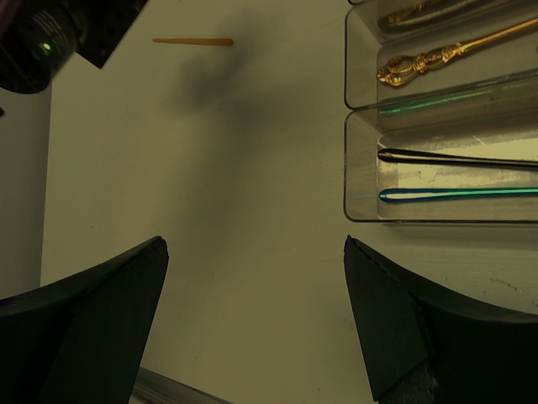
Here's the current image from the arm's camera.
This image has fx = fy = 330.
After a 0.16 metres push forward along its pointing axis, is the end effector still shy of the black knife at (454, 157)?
no
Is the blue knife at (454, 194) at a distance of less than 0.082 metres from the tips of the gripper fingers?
no
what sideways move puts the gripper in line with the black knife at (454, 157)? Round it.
right: 0.14 metres
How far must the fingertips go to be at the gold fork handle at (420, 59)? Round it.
roughly 0.21 metres
